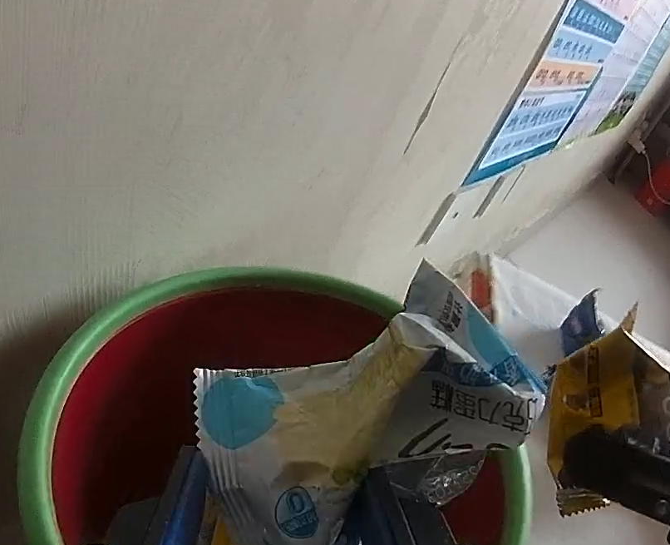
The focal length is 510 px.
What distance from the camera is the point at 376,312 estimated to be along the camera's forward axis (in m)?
0.300

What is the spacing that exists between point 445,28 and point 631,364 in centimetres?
28.0

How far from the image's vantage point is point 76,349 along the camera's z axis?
212 mm

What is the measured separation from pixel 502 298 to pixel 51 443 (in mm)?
337

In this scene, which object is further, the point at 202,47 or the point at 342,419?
the point at 202,47

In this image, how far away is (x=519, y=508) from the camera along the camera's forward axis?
0.222 meters

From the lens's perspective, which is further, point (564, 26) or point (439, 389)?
point (564, 26)

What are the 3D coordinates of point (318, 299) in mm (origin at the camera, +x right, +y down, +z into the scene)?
(-10, 16, 303)

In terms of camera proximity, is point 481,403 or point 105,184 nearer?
point 481,403

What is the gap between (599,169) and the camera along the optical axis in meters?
1.828

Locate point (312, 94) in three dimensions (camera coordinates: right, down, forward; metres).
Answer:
(-0.011, -0.104, 0.287)

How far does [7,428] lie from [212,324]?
156mm

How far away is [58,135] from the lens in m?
0.178

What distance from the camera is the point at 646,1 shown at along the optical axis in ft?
2.244

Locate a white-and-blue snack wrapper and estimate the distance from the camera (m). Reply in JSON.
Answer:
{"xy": [320, 436], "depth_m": 0.104}

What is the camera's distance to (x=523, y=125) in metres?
0.639

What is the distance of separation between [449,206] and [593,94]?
497 millimetres

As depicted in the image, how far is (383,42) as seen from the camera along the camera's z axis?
0.297 meters
